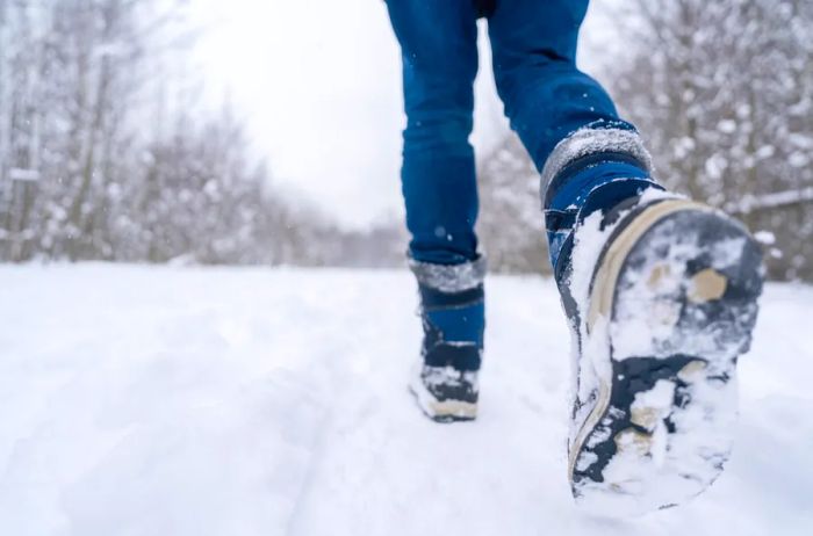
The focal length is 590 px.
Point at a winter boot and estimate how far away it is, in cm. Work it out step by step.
Location: (645, 325)
Edges: (620, 130), (666, 506)
Size in the image = √((666 - 620)² + (506 - 130)²) = 379 px
True size ≈ 31.0 cm
Distance from the camera = focal length · true size / size in the image = 590 · 31.0 / 379 = 48.3 cm
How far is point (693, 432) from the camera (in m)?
0.483
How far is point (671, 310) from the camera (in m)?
0.454
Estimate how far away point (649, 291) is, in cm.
45.4
